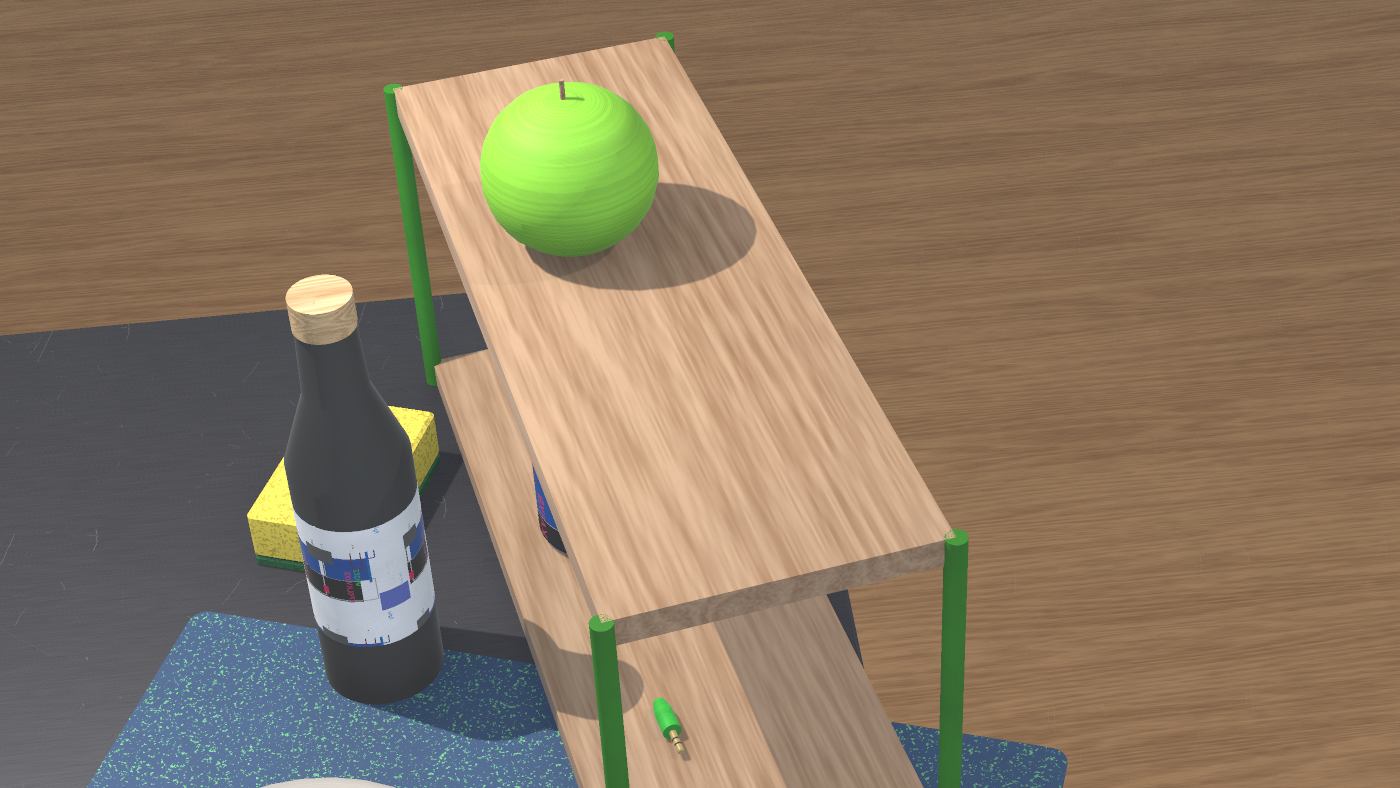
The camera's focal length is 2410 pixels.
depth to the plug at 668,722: 1.1 m
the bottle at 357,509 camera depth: 1.1 m
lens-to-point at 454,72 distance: 3.5 m
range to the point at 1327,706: 2.4 m
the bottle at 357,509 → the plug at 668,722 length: 0.2 m
